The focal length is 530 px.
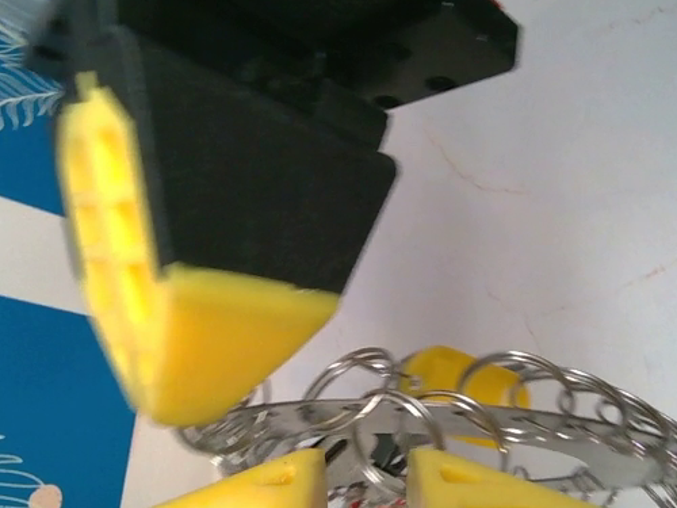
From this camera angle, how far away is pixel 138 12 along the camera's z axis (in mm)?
86

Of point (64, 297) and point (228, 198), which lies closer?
point (228, 198)

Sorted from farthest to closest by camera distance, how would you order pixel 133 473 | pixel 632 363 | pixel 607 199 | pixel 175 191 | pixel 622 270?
1. pixel 133 473
2. pixel 607 199
3. pixel 622 270
4. pixel 632 363
5. pixel 175 191

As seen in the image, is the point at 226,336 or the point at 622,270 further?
the point at 622,270

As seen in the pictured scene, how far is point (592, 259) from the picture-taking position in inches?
17.19

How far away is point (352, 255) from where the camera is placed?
0.105 m

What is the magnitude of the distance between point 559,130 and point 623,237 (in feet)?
0.435

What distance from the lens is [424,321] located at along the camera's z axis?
55.5 cm

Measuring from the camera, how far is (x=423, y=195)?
61.7 centimetres

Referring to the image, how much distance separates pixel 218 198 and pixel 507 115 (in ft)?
1.735

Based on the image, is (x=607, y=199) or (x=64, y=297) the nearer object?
(x=607, y=199)

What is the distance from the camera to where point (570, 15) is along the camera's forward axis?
1.764 feet

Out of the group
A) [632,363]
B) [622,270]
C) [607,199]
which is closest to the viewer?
[632,363]

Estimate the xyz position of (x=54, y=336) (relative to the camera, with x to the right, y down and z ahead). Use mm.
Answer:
(-359, 105, 679)

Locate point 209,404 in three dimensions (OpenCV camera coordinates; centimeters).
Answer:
(-2.5, 3.0, 10.4)

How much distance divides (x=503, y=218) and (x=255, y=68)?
17.92 inches

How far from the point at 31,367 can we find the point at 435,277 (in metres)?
0.497

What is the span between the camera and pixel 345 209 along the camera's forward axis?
0.343 ft

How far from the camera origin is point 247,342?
0.097 m

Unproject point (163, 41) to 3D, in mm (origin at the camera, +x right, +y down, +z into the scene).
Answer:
(-29, -35, 89)

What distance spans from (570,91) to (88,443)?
0.686m

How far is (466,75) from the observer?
108 mm

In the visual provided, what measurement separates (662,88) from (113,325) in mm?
482
